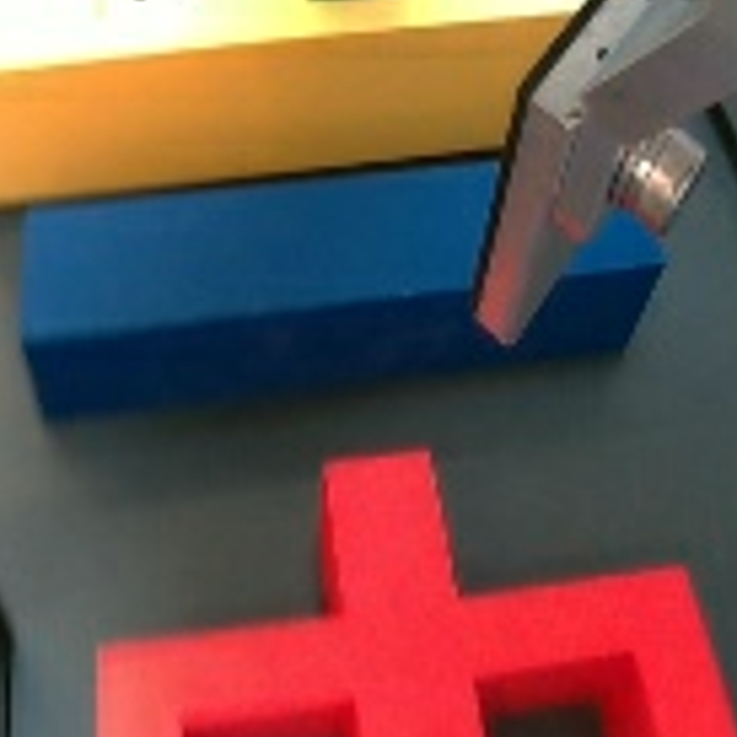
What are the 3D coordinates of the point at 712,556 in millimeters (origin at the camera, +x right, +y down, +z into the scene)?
(104, 42, 273)

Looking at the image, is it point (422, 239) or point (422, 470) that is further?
point (422, 239)

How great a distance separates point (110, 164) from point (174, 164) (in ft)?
0.076

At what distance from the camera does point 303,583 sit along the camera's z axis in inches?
9.94

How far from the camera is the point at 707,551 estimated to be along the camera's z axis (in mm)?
273

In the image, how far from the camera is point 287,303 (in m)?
0.248

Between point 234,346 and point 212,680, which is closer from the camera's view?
point 212,680

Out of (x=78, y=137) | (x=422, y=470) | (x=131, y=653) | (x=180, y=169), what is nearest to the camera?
(x=131, y=653)

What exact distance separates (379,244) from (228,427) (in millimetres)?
66

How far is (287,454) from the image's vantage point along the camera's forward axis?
0.883 ft

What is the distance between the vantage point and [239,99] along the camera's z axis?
0.935 feet

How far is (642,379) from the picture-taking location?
297 millimetres

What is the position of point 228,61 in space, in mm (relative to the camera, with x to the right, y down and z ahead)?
(-47, -77, 273)

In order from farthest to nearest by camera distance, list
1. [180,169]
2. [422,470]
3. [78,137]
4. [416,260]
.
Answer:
1. [180,169]
2. [78,137]
3. [416,260]
4. [422,470]

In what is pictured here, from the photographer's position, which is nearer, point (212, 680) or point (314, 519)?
point (212, 680)

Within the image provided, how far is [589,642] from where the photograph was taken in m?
0.225

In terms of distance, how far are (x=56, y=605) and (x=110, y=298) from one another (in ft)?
0.226

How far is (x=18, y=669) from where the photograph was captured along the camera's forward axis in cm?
23.2

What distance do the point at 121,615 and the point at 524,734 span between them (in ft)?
0.380

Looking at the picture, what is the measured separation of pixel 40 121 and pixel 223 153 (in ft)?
0.214

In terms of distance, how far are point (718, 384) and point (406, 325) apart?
0.370ft

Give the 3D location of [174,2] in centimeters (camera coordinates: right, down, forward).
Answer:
(-6.6, -9.4, 27.4)

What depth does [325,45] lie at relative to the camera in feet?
0.909
